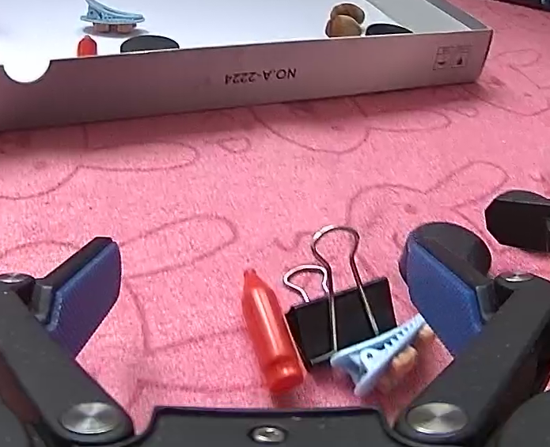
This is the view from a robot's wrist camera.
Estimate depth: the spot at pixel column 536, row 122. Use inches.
12.4 inches

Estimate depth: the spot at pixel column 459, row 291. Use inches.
4.4 inches

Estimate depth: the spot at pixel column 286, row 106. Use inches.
11.6 inches

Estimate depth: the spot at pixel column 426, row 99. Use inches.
12.7 inches

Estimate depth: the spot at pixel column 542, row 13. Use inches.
18.9 inches

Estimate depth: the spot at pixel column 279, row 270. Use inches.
8.2 inches

